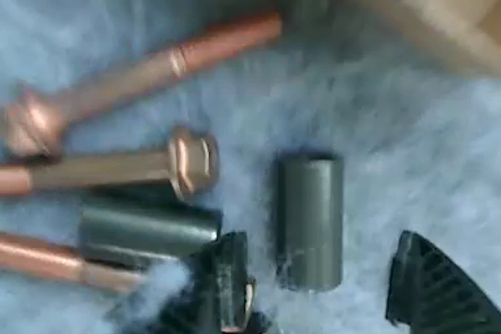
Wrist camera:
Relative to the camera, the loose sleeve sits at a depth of 15 centimetres.
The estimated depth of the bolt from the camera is 15 centimetres.
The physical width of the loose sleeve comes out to 2 centimetres.
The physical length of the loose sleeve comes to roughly 3 centimetres.
